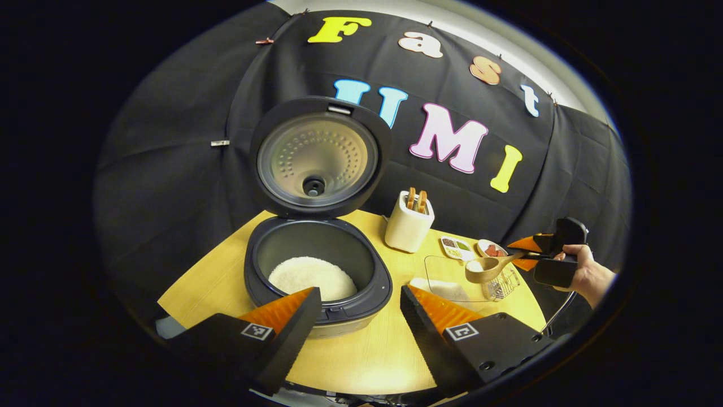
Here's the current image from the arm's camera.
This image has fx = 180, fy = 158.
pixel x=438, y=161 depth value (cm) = 76.7
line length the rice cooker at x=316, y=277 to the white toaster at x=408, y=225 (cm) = 33.5
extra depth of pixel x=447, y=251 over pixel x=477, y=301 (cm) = 23.6
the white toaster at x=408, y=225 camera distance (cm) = 54.6
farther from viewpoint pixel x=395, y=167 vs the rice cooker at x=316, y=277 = pixel x=395, y=167
